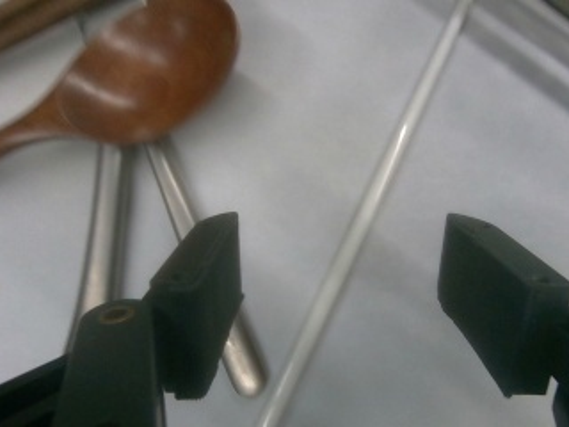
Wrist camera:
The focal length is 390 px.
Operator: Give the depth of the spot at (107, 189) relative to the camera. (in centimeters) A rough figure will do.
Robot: 14 centimeters
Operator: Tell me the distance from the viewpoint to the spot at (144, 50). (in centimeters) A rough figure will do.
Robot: 12 centimeters
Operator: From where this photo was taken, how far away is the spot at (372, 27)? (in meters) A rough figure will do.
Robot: 0.14 meters
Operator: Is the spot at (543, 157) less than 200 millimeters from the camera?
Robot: yes
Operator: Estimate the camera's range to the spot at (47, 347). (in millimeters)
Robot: 149 millimeters
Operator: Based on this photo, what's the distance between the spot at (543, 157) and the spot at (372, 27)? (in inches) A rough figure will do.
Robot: 3 inches
